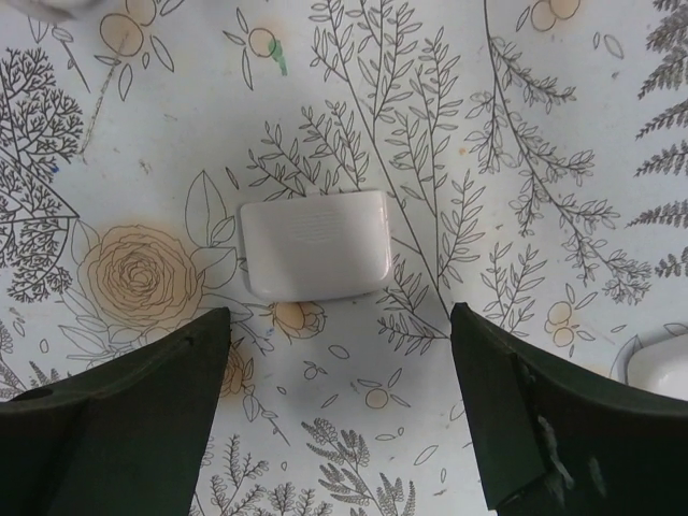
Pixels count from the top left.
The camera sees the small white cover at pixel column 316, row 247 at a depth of 146 mm.
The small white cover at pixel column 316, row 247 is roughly 50 mm across.
